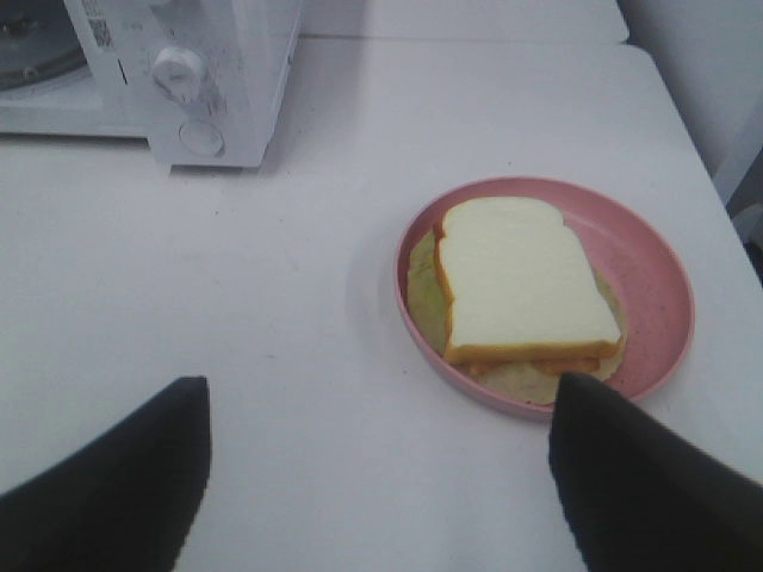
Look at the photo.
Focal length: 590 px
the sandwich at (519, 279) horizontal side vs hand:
right
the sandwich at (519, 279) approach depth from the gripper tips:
26.1 cm
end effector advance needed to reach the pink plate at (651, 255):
30.7 cm
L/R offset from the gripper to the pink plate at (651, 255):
20.5 cm to the right
